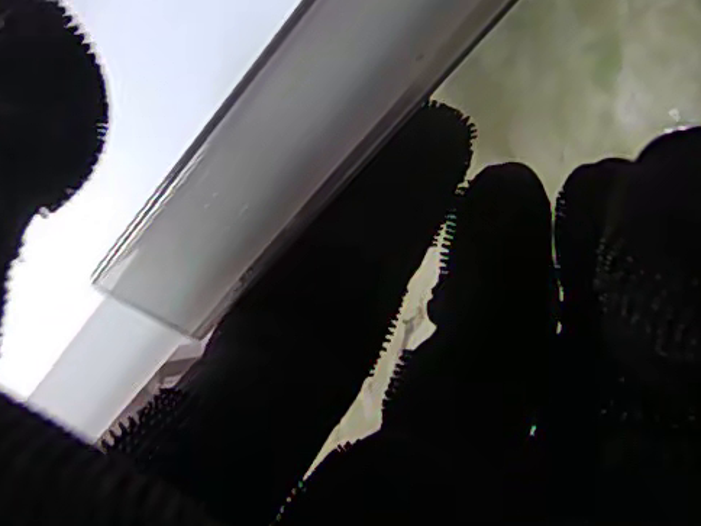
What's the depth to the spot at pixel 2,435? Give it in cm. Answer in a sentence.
From where the picture was taken, the spot at pixel 2,435 is about 5.6 centimeters away.
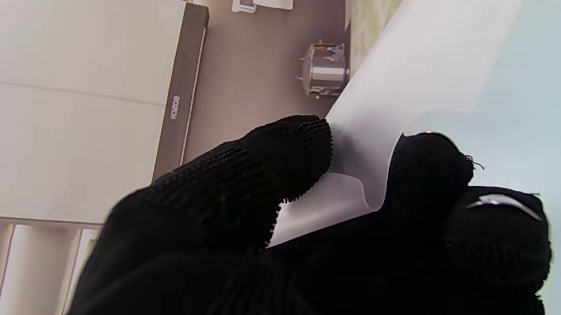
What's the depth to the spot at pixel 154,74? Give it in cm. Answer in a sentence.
From where the picture was taken, the spot at pixel 154,74 is about 64.8 centimeters away.
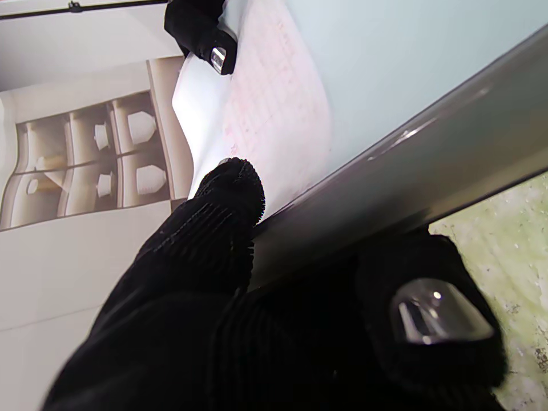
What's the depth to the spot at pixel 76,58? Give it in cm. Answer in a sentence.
From where the picture was taken, the spot at pixel 76,58 is about 191.4 centimeters away.
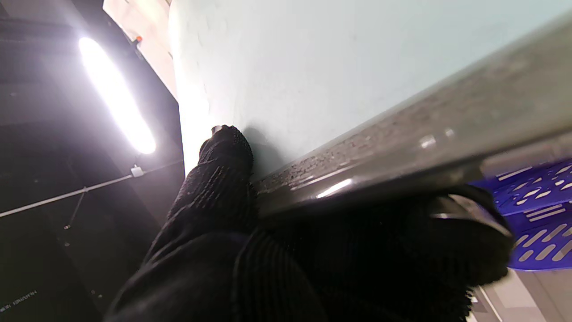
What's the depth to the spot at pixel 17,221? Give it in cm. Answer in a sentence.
From where the picture was taken, the spot at pixel 17,221 is about 165.8 centimeters away.
